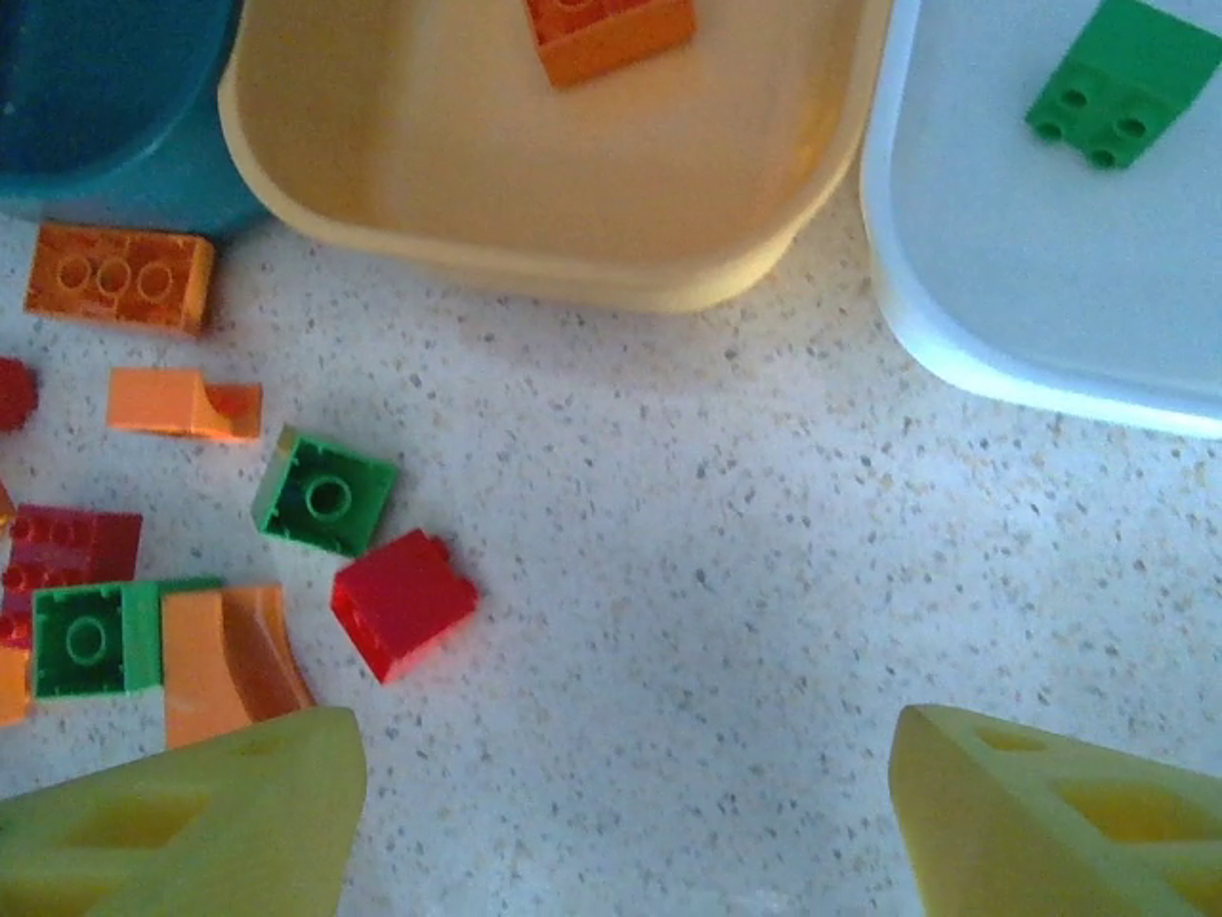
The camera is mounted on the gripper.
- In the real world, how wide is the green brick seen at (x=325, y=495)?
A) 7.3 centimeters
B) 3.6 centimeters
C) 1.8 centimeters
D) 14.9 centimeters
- B
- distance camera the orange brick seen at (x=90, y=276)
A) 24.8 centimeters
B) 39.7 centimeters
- A
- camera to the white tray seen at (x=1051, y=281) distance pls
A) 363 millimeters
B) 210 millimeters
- B
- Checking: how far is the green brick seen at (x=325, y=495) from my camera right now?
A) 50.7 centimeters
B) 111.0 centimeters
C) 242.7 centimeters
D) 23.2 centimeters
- D
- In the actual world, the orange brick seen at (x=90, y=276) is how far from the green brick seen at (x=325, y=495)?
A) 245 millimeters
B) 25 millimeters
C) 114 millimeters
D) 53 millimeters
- C
